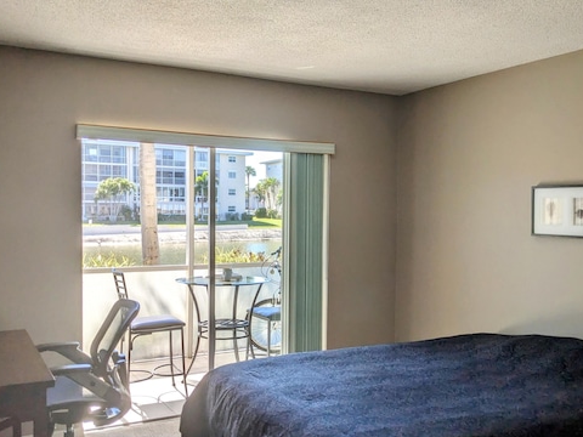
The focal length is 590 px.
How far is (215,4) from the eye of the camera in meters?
2.87

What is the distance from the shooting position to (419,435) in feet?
7.29

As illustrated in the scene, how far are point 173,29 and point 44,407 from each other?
2.03 meters

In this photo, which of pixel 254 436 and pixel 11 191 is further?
pixel 11 191

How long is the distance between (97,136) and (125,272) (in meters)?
1.60

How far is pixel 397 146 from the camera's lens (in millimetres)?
5103

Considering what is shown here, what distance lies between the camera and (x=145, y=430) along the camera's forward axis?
4.08 metres

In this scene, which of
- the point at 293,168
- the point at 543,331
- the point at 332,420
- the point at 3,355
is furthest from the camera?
the point at 293,168

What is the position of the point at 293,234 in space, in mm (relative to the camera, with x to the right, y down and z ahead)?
(16, 132, 4728)

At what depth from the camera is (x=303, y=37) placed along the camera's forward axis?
3.39 m

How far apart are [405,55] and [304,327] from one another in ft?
7.43

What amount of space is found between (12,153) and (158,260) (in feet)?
6.00

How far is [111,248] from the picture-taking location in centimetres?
493

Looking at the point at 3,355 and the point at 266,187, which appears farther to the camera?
the point at 266,187

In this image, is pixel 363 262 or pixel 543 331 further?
pixel 363 262

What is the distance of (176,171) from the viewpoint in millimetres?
4995

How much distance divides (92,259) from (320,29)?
279 centimetres

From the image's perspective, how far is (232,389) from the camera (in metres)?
2.89

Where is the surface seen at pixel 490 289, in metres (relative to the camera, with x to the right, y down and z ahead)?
(1.41, 0.50, 4.13)

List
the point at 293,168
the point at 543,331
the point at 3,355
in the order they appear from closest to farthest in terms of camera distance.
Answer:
the point at 3,355 → the point at 543,331 → the point at 293,168

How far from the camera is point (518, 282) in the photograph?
3.91 m

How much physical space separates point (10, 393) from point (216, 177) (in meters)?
2.42

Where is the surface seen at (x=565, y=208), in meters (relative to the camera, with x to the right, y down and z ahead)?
(1.68, -0.06, 3.57)
